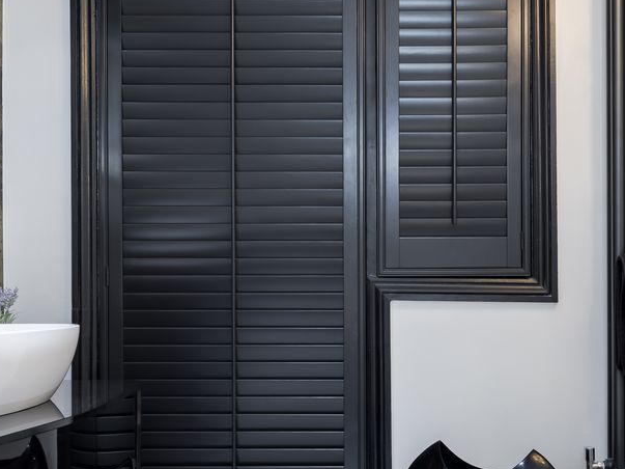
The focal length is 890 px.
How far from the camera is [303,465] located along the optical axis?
266 centimetres

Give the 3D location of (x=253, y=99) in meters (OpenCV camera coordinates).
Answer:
(-0.17, -0.41, 2.73)

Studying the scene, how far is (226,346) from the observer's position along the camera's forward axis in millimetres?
2703

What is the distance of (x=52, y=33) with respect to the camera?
2825 millimetres

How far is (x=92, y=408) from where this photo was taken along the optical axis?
1.94m

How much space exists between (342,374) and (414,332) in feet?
0.82

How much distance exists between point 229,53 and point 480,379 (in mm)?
1241

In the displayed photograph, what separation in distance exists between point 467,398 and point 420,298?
34 cm

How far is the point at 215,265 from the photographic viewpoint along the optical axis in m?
2.72

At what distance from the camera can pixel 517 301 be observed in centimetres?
262

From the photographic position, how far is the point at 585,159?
104 inches

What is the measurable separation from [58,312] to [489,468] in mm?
1394

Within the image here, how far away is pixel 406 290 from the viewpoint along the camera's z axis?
265 cm

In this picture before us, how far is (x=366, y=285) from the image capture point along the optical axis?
106 inches

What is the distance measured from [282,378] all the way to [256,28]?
106 cm

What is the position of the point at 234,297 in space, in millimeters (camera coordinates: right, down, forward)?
(-229, 192, 2709)

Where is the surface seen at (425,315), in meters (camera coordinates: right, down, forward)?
(0.34, 0.25, 2.65)

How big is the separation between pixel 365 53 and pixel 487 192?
0.56 metres
